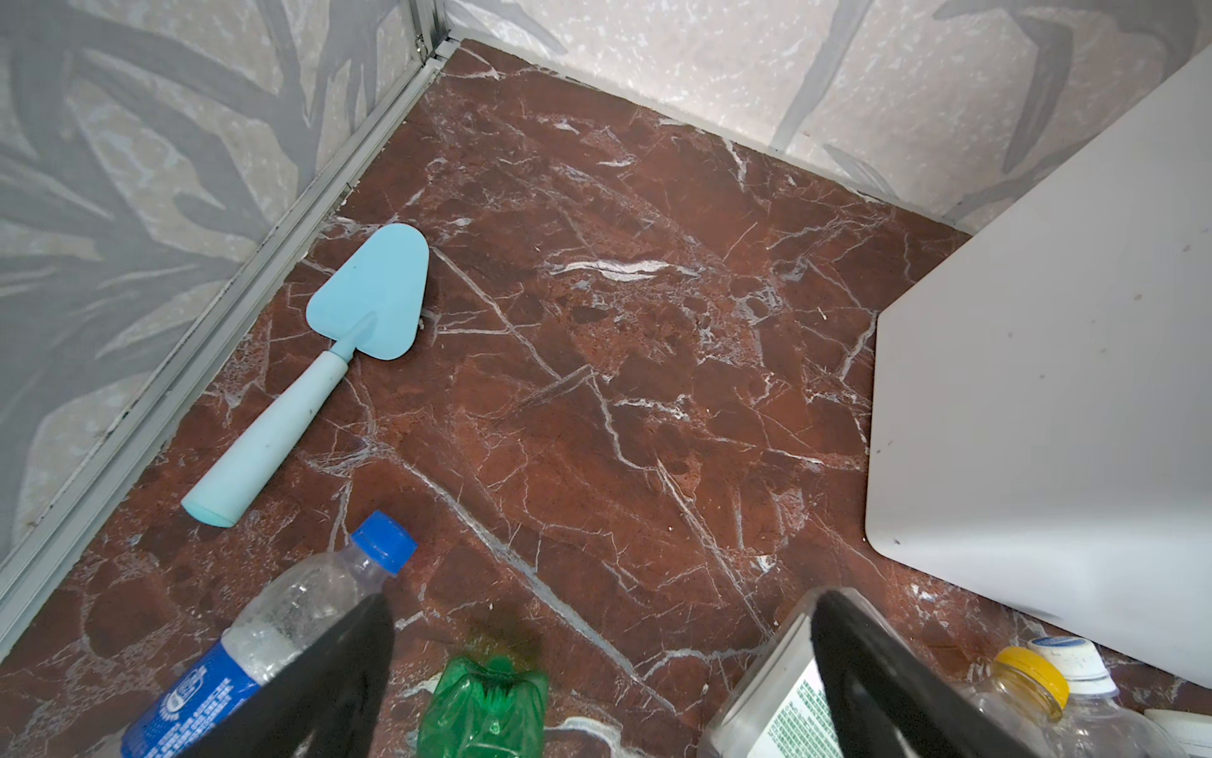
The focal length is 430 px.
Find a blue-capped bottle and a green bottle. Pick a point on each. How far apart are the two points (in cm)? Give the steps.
Blue-capped bottle: pixel (287, 616), depth: about 18.9 cm
Green bottle: pixel (485, 705), depth: about 19.1 cm
Offset in the image plane: about 9.6 cm
Depth offset = 19.1 - 18.9 = 0.2 cm
Total distance = sqrt(offset in the image plane^2 + depth offset^2) = sqrt(9.6^2 + 0.2^2) = 9.6 cm
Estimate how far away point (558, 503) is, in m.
0.272
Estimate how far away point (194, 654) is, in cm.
21.7
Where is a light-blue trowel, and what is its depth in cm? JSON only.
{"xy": [327, 381], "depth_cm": 26.4}
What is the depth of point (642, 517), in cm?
27.7
